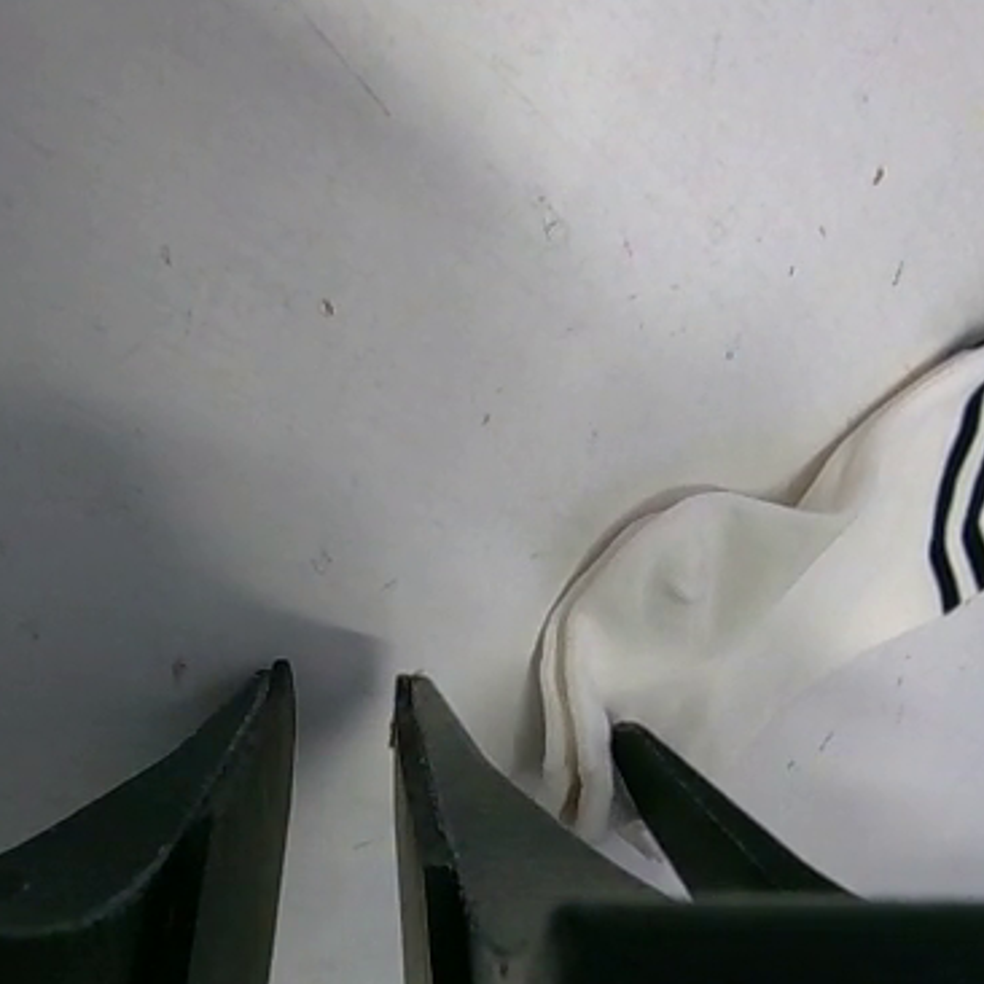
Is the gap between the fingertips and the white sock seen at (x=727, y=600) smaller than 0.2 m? Yes.
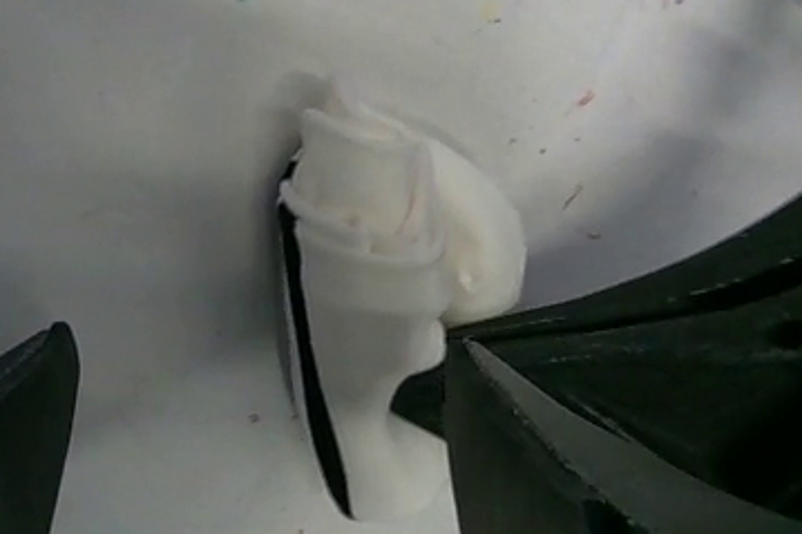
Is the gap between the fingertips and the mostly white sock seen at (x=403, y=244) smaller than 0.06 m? Yes.
